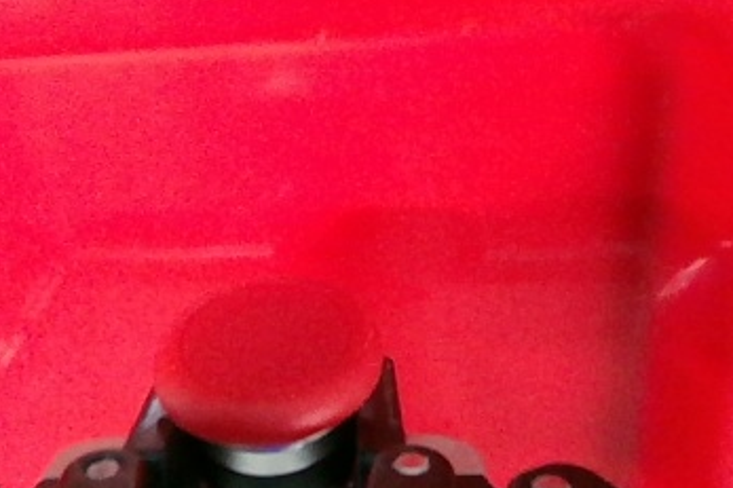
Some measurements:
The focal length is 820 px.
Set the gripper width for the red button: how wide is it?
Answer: 3.7 centimeters
